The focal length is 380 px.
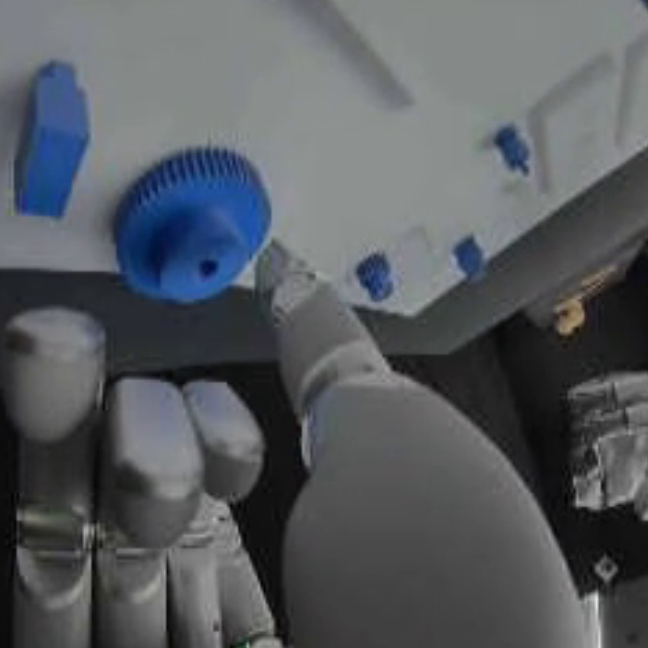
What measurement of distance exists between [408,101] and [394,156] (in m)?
0.029

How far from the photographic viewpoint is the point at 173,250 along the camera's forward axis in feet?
0.394

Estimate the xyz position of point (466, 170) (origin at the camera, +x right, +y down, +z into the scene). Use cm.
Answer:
(7.9, -7.1, 20.1)

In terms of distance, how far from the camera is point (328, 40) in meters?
0.105

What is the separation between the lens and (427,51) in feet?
0.393

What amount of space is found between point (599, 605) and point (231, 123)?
326.6 centimetres

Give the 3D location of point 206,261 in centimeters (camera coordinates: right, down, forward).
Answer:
(-4.2, -1.9, 13.3)

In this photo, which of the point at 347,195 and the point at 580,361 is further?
the point at 580,361

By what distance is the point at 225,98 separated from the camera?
10.8 cm

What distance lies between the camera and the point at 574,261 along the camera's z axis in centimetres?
53.3

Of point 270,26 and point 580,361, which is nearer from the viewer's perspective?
point 270,26

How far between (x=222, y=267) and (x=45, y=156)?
7.6 centimetres

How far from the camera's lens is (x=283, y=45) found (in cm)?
10.1

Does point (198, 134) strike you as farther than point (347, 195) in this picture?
No

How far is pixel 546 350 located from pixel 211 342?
2750mm

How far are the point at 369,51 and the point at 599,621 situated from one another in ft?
10.157

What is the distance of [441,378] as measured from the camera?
4.969ft

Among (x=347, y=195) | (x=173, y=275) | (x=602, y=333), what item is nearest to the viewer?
(x=173, y=275)

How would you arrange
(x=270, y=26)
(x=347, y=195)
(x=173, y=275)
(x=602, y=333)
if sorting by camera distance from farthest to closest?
(x=602, y=333) > (x=347, y=195) > (x=173, y=275) > (x=270, y=26)

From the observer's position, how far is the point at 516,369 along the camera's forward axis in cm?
254.8

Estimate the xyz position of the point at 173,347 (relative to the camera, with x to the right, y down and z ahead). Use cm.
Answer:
(-9.7, 1.0, 22.9)

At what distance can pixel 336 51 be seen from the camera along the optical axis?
0.357ft

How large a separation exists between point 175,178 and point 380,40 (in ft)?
0.239
